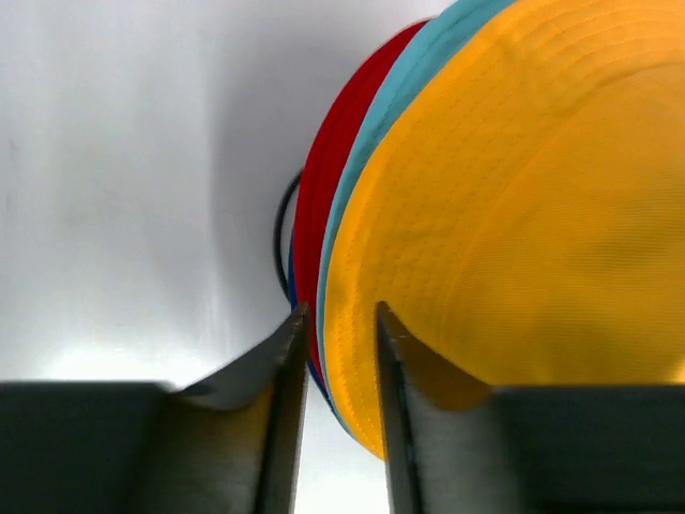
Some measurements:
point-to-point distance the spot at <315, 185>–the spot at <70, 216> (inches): 5
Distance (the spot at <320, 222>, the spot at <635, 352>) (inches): 5
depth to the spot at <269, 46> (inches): 11
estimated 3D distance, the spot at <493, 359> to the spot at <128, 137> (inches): 8
